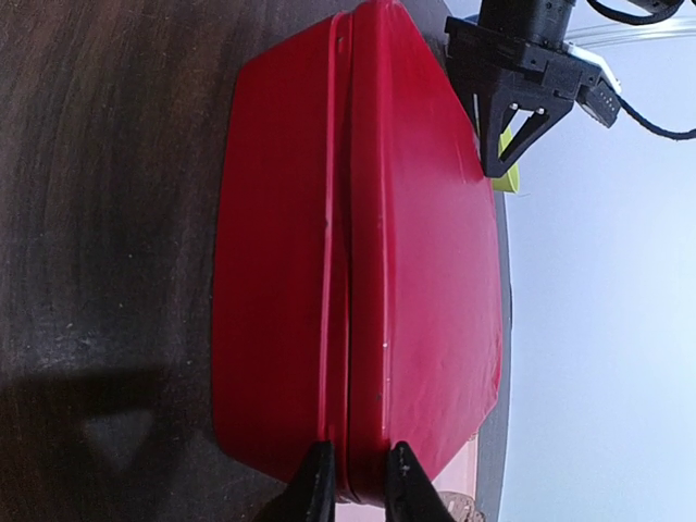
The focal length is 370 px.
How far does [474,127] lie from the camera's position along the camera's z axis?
0.234 m

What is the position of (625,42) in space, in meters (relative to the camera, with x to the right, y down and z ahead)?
(0.576, -0.455, 0.537)

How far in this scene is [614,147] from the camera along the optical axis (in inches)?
22.18

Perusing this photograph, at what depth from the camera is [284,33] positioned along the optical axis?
0.554 ft

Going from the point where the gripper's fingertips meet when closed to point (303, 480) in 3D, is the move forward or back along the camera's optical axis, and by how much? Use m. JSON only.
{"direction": "back", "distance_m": 0.022}

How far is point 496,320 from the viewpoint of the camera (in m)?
0.238

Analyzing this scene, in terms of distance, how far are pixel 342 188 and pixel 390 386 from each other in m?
0.057

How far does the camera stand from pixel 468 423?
0.165 m

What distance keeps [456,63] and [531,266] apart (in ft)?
1.717

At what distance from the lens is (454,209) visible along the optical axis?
6.34 inches

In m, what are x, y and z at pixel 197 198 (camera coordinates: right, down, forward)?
(-0.057, -0.022, 0.126)

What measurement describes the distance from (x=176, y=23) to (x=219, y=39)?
0.022m

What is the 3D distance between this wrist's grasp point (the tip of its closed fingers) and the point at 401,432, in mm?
15

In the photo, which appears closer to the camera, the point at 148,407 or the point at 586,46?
the point at 148,407

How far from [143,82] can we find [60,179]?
1.84 inches

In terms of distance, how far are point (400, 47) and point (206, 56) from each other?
7.9 centimetres

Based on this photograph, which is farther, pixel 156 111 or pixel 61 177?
pixel 156 111

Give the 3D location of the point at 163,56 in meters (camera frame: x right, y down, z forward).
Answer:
(-0.072, -0.077, 0.112)

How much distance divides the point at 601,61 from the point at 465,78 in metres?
0.103

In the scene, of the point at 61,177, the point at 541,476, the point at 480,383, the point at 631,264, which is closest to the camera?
the point at 61,177

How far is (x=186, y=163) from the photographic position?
0.123 metres

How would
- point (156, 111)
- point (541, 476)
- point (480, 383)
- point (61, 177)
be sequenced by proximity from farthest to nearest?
point (541, 476), point (480, 383), point (156, 111), point (61, 177)

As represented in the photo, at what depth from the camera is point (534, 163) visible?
65.3cm

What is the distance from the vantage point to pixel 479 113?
211 millimetres

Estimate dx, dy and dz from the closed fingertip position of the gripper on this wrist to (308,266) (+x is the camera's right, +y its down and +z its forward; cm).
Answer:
(-1.5, -5.2, 1.4)

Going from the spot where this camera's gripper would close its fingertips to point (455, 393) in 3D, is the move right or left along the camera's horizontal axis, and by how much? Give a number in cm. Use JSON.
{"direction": "right", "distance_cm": 4.1}

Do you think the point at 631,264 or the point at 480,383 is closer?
the point at 480,383
